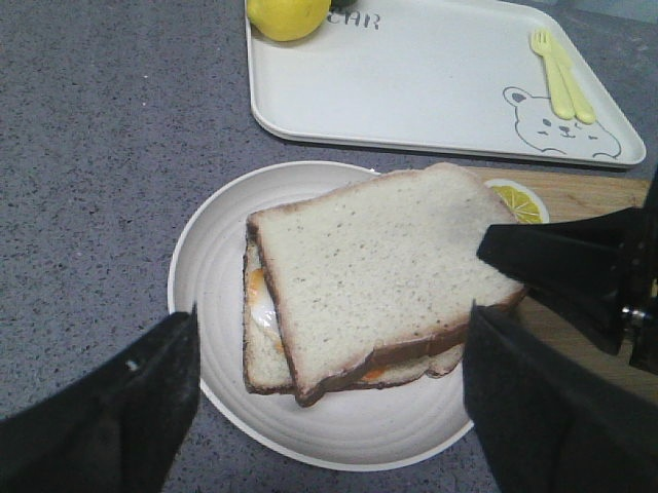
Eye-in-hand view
depth order point column 365, row 28 vs point column 445, row 312 - farther = point column 365, row 28
viewer distance to point column 543, row 28 = 61.2 centimetres
depth of point column 641, row 203 = 42.8 centimetres
real distance point column 641, row 203 to point column 227, row 179 = 34.2 centimetres
point column 271, row 55 depth from viewpoint = 45.7 centimetres
point column 373, row 64 depth from viewpoint = 48.9 centimetres
